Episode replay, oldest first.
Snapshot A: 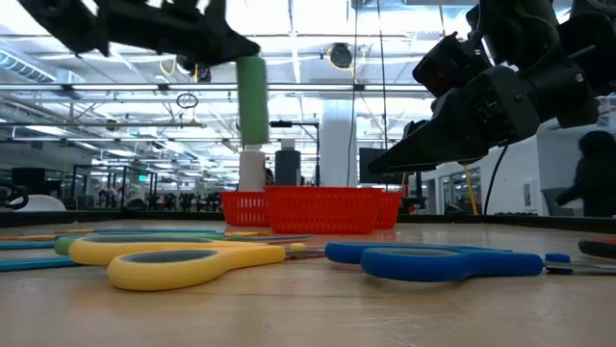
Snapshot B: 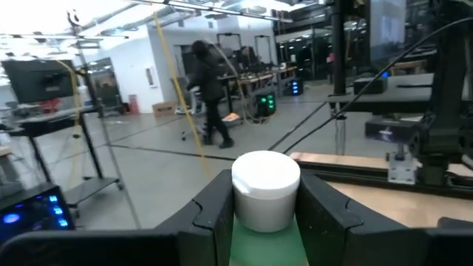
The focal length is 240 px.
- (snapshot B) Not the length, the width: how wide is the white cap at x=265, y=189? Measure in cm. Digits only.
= 2.2
